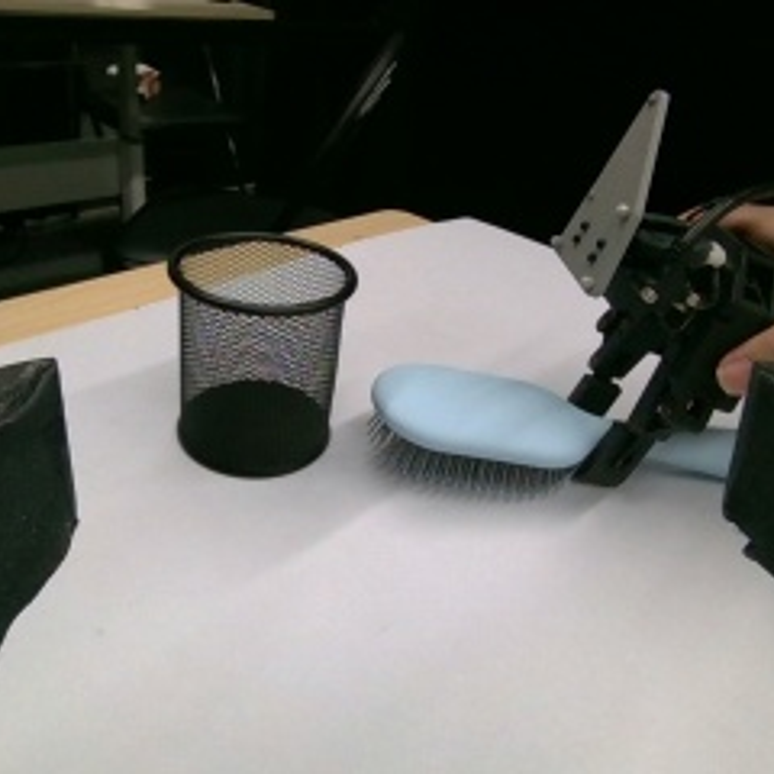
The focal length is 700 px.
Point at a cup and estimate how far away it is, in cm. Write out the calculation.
Position in the image: (266, 282)
Endpoints: (262, 233), (262, 475)
Size in pixels = 475 − 233 = 242 px
Actual size ≈ 12.8 cm
Depth = focal length × actual size / size in pixels = 700 × 12.8 / 242 = 37.0 cm
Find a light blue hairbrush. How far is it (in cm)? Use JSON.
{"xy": [482, 433], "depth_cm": 35.0}
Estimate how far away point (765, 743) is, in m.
0.260
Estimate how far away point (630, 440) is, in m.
0.355
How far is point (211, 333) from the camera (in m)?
0.313
